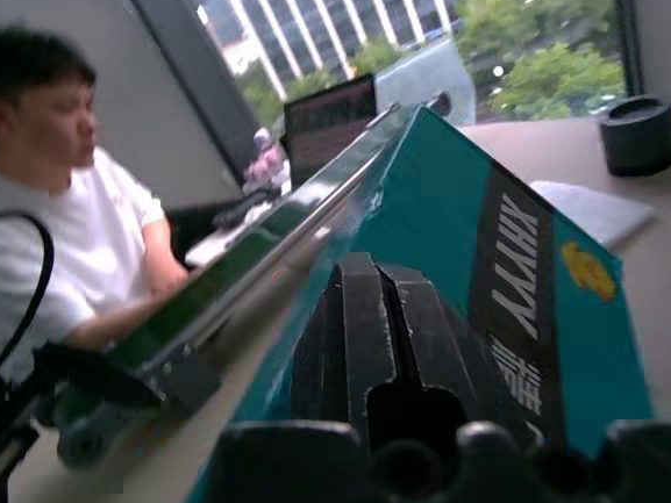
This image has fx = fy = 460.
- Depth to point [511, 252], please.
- ~0.192 m
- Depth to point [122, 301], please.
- ~0.972 m
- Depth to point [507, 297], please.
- ~0.173 m
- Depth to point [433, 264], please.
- ~0.158 m
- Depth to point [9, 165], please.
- ~0.853 m
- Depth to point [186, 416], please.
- ~0.442 m
